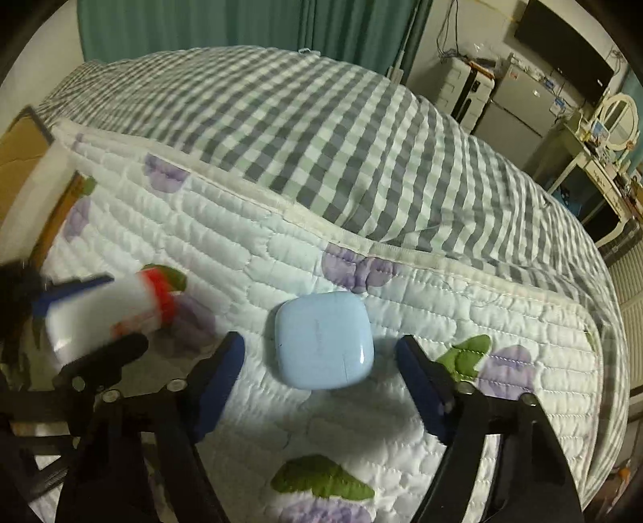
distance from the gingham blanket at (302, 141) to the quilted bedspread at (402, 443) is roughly 19 cm
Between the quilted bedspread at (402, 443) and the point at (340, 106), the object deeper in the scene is the point at (340, 106).
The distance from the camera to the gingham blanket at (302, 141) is 15 cm.
